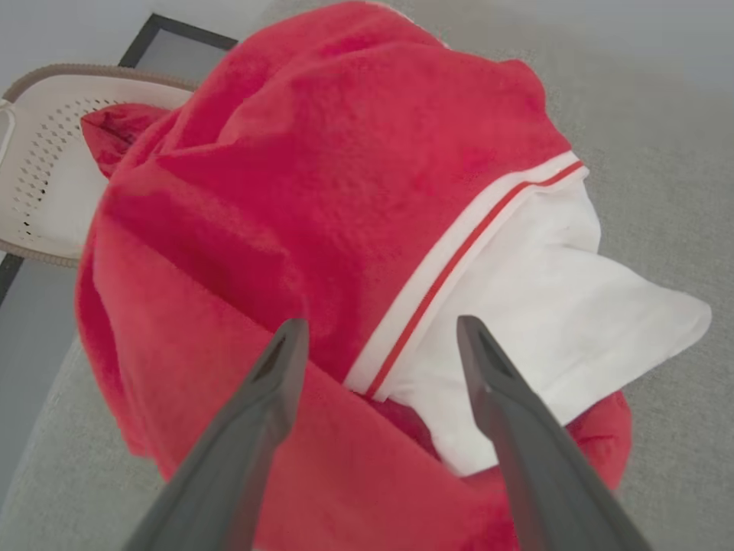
1. Who is nearer to the camera, the point at [641, 217] or the point at [478, 275]?
The point at [478, 275]
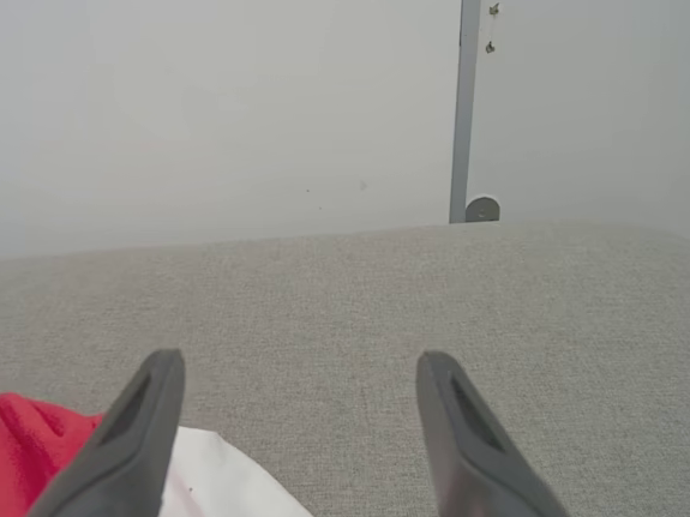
2. Who is nearer to the camera, the point at [162, 298] or the point at [604, 170]?
The point at [162, 298]
